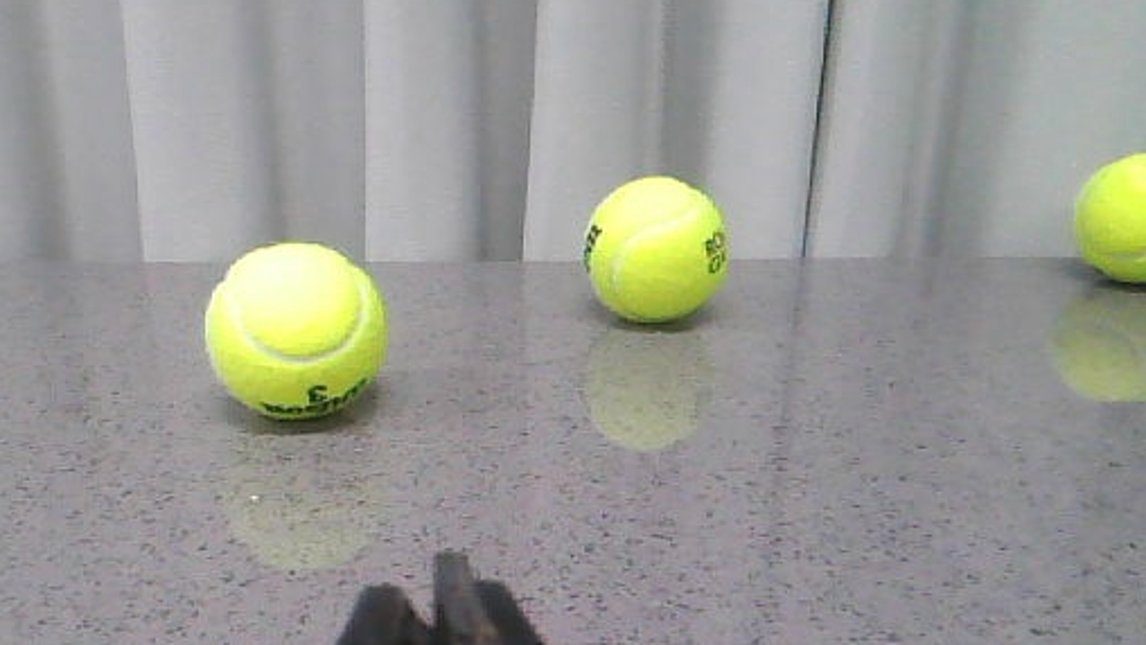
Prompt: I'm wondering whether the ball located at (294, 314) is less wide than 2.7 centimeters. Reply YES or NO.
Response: NO

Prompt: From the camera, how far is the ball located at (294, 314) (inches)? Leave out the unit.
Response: 15.3

